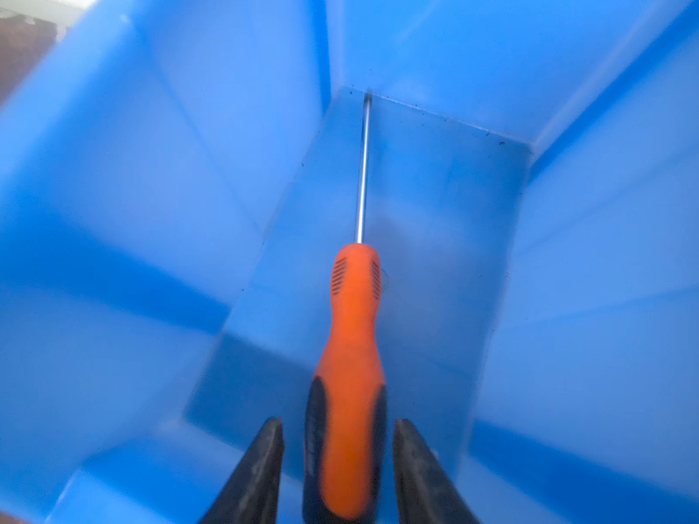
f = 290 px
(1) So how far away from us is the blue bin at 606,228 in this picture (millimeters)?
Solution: about 102 mm
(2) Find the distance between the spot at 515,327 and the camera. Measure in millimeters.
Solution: about 131 mm
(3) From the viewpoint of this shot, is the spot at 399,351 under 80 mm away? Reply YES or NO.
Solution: NO
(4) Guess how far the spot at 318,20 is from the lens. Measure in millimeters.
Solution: about 136 mm
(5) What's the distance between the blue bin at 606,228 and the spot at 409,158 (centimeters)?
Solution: about 9.8 cm
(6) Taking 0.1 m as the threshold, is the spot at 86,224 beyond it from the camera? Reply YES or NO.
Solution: NO
